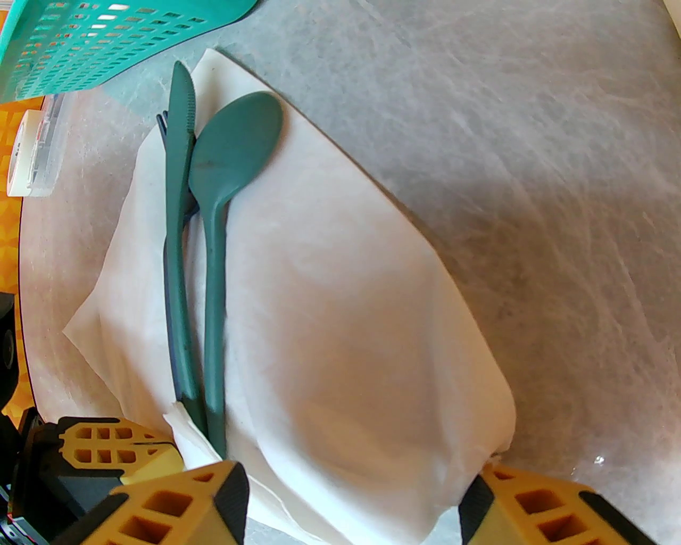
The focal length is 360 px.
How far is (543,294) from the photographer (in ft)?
0.269

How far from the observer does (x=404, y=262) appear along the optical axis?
0.097m

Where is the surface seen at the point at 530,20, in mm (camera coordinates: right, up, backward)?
(56, 83, -71)

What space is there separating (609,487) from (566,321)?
0.059m

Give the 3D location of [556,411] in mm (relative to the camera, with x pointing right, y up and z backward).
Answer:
(58, -33, -82)

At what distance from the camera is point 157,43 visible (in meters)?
0.125

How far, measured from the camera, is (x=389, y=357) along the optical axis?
10.1 cm

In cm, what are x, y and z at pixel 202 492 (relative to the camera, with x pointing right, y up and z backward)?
(-3.3, -4.6, -6.8)

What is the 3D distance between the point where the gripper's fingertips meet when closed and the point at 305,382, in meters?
0.033

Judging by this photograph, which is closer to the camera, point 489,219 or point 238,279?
point 489,219

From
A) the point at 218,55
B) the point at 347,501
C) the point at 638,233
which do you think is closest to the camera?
the point at 638,233

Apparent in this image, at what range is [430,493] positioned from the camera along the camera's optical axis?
0.092 metres

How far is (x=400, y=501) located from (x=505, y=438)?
3.8cm

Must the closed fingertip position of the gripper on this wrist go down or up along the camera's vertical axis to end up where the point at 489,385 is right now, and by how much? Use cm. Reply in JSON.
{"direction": "up", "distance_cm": 2.5}

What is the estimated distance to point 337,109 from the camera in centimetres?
10.3

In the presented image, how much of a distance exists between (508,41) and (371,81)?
0.151ft

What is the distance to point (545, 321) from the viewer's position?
8.2 cm

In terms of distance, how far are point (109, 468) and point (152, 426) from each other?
0.049m

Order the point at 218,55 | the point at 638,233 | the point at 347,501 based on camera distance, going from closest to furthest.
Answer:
the point at 638,233 < the point at 347,501 < the point at 218,55

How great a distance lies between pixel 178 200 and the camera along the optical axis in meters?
0.120

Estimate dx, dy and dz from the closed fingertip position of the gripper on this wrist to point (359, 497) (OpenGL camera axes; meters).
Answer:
(0.002, -0.016, -0.011)

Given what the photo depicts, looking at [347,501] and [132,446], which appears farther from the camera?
[132,446]

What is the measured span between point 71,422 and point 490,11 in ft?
0.822

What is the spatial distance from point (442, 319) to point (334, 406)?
0.043 metres

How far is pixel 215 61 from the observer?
0.410 feet

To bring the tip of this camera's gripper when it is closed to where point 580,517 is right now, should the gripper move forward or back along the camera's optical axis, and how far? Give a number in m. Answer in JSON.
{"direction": "back", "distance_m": 0.039}

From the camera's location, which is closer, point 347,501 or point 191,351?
point 347,501
